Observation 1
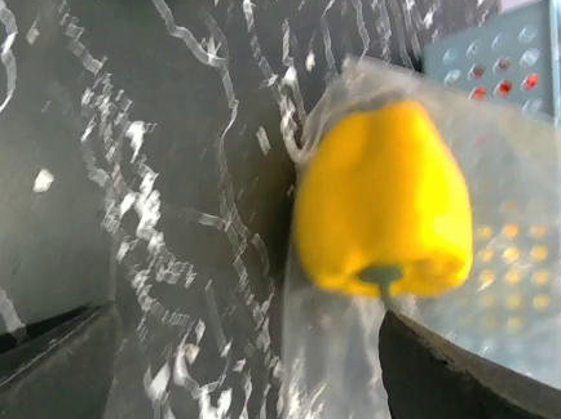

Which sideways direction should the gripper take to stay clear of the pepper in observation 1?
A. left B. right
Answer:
A
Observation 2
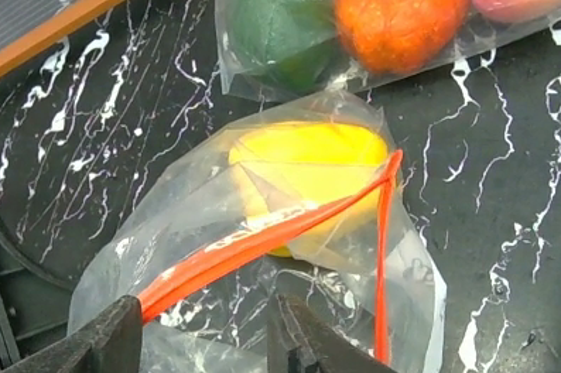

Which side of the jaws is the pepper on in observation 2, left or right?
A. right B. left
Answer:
A
